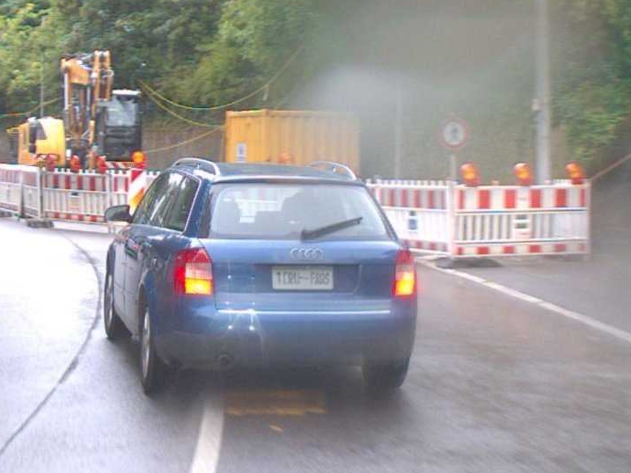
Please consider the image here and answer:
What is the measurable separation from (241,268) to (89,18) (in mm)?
40271

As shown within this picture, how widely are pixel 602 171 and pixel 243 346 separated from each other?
1416 centimetres

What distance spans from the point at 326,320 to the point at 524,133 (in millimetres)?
16187

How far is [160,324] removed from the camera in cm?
874

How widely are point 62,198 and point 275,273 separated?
20029 millimetres

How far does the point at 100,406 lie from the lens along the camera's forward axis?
856cm

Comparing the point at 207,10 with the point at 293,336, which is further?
the point at 207,10

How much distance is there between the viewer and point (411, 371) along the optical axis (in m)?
8.41

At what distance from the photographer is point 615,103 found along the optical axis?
21.6 meters

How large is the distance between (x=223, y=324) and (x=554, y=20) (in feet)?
52.7

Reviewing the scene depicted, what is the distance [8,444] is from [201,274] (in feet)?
4.38

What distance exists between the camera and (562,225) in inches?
843

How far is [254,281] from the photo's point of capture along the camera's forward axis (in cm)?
803

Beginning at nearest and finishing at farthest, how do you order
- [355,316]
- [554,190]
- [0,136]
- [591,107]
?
[355,316] → [554,190] → [591,107] → [0,136]

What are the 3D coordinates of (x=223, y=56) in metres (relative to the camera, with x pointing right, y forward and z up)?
(-2.58, 39.44, 4.78)

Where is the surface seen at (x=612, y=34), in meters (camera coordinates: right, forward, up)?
(4.69, 22.45, 3.04)

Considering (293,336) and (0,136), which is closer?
(293,336)

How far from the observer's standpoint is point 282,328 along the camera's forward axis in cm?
798

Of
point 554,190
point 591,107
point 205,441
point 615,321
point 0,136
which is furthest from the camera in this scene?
point 0,136

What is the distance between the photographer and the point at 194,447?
754 cm

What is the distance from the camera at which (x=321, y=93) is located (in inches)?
1362

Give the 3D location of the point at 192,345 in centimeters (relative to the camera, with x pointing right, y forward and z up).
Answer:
(-69, 803, -59)
